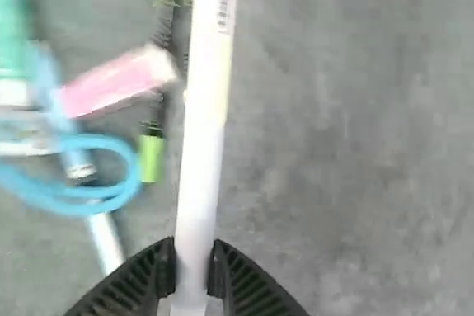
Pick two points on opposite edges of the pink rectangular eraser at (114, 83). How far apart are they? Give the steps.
Physical size ~ 6.0 cm
Endpoints: (64, 107), (170, 58)
Size in the image = sqrt((170 - 64)**2 + (107 - 58)**2) = 117 px
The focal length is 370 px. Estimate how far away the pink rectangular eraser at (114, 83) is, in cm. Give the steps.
Distance = focal length * physical size / size in the image = 370 * 6.0 / 117 = 19.0 cm
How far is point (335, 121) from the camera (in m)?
0.22
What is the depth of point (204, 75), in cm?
11.3
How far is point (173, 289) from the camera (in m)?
0.13
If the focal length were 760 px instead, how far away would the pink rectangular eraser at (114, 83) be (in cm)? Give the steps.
Distance = focal length * physical size / size in the image = 760 * 6.0 / 117 = 39.0 cm
